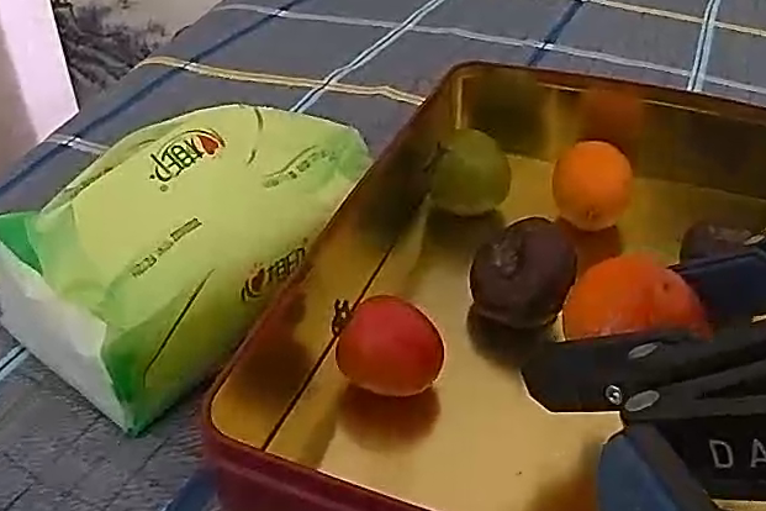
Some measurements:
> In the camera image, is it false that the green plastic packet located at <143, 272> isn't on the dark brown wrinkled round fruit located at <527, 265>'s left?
yes
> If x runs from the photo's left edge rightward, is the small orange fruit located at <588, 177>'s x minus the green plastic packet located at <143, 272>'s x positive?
yes
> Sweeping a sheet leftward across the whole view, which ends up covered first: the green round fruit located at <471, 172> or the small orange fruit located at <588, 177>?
the small orange fruit
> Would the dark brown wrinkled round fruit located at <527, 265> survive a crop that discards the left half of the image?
yes
